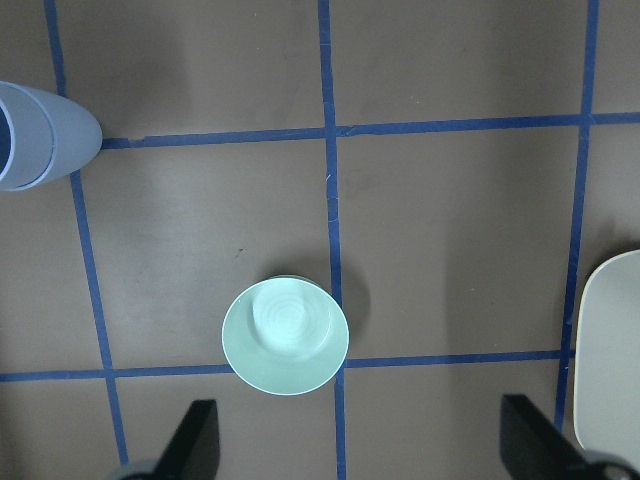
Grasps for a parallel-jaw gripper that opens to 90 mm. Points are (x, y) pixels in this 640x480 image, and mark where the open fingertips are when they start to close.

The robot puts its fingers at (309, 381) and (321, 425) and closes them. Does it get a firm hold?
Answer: No

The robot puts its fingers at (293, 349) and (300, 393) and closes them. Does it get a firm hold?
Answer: Yes

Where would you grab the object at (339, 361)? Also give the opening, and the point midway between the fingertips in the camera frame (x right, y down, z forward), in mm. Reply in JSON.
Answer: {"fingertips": [[324, 332], [356, 338]], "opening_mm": 34, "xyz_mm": [15, 100, 468]}

